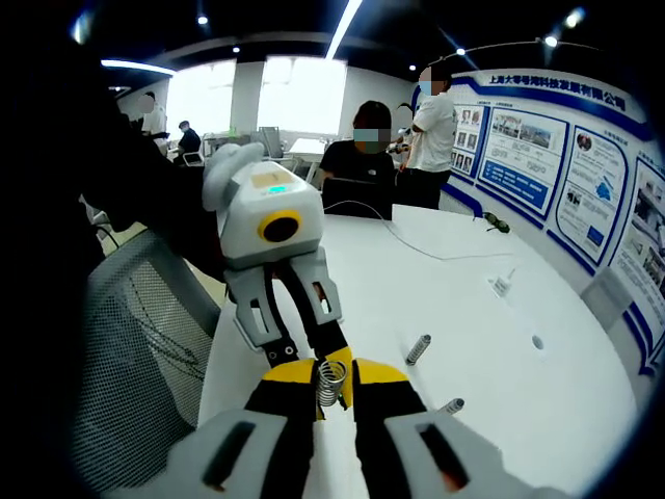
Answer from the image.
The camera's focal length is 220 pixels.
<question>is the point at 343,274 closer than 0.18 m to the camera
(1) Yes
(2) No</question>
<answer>2</answer>
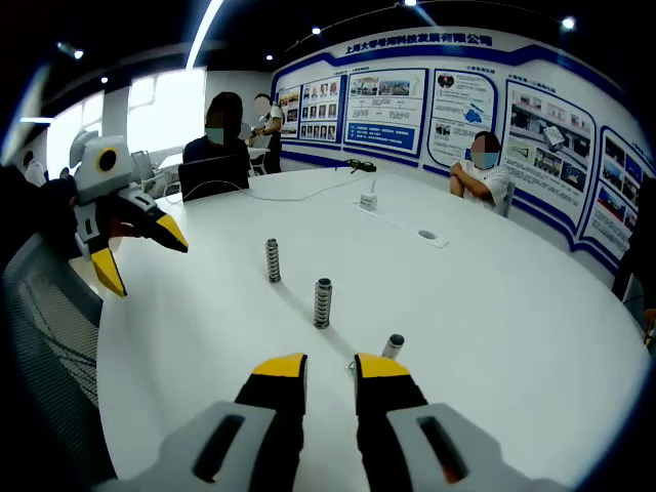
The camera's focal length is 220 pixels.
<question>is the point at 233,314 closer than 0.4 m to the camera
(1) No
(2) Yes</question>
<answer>2</answer>
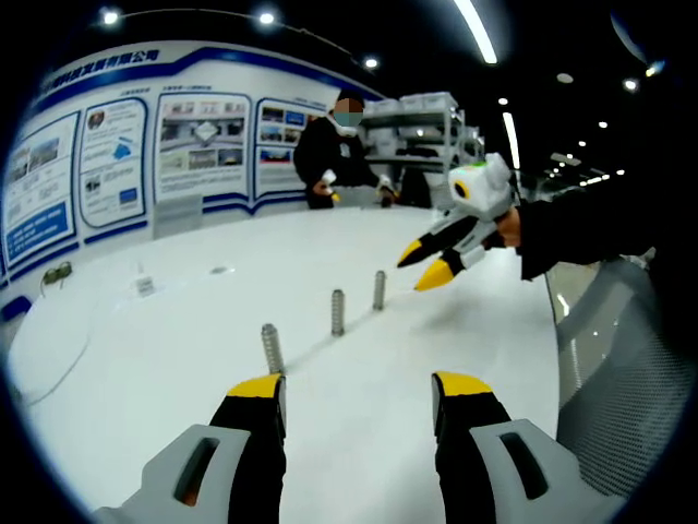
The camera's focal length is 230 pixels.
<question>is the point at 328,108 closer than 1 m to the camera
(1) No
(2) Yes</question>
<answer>1</answer>
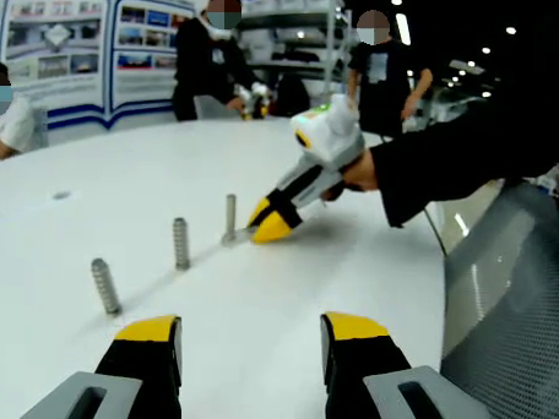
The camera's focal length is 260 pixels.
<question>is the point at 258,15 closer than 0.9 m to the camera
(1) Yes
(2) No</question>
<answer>2</answer>
